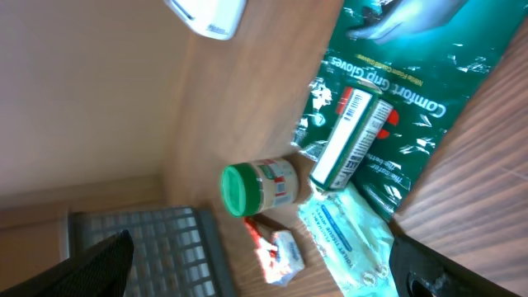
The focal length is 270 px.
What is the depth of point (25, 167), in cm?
77.1
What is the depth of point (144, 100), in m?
0.749
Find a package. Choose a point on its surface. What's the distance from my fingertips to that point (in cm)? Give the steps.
Where the fingertips would meet: pixel (260, 245), depth ≈ 9.5 cm
Package: pixel (352, 238), depth ≈ 24.7 cm
Forward = object depth - fingertip depth = 24.7 - 9.5 = 15.2 cm
Right of the fingertips ≈ 8.5 cm
Down from the fingertips ≈ 5.0 cm
Straight-line distance = √(forward² + right² + down²) = √(15.2² + 8.5² + 5.0²) = 18.1 cm
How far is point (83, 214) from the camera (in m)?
0.494
